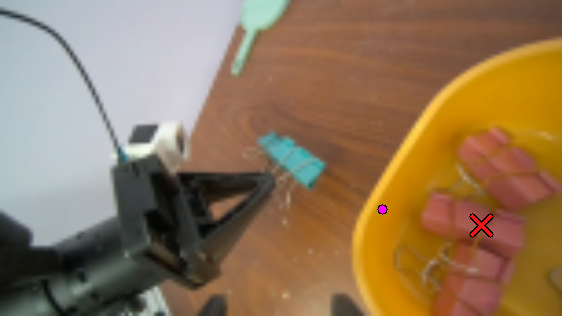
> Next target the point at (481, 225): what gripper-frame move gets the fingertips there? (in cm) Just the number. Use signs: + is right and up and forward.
(+14, +0, +6)
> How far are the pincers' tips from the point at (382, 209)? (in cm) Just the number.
10
